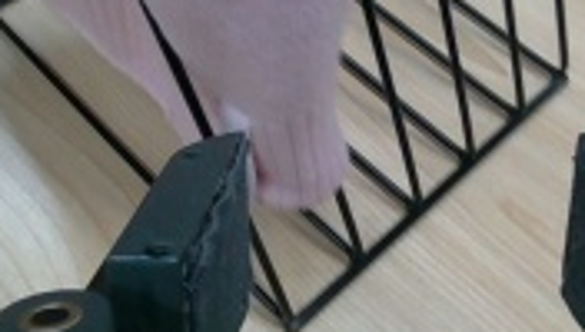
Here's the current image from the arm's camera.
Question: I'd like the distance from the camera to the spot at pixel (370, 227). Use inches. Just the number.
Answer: 10.2

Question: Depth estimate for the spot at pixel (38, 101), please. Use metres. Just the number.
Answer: 0.286

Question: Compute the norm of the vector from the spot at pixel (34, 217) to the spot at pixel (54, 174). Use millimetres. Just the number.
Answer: 18

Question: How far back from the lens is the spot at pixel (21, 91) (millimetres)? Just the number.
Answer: 288

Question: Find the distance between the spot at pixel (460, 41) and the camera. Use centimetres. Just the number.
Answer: 30.7

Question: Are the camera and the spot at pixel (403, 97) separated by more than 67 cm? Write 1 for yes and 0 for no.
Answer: 0

